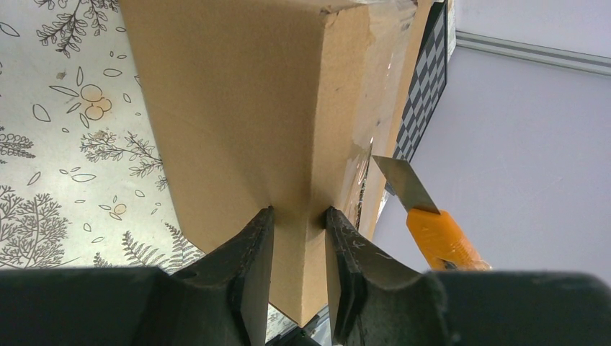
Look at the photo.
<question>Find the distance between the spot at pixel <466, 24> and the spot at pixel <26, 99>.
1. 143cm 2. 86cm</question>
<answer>2. 86cm</answer>
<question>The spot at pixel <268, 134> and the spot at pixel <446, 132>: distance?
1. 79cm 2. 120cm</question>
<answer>1. 79cm</answer>
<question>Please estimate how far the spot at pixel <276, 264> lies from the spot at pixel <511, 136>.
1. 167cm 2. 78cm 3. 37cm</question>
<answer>2. 78cm</answer>
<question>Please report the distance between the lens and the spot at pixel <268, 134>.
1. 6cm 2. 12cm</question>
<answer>2. 12cm</answer>
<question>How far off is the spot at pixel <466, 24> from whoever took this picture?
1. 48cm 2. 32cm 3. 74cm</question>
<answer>3. 74cm</answer>
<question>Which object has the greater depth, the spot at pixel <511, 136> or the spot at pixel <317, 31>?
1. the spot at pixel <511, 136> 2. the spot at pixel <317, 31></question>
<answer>1. the spot at pixel <511, 136></answer>
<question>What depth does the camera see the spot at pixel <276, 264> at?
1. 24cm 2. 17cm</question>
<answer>2. 17cm</answer>
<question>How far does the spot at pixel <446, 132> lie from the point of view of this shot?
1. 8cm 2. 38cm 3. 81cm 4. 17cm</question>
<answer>3. 81cm</answer>
